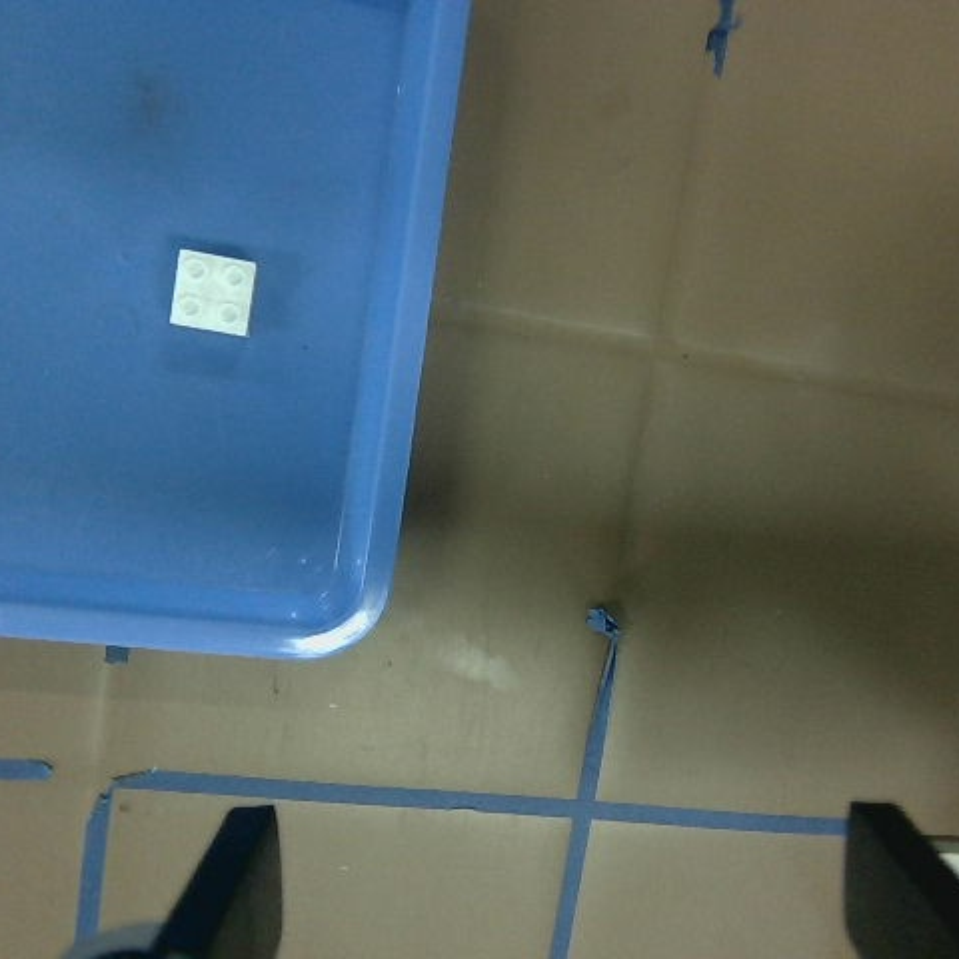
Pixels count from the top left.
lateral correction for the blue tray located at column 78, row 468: left
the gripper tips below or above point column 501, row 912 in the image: above
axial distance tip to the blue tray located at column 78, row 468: 10 in
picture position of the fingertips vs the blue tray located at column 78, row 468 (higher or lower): lower
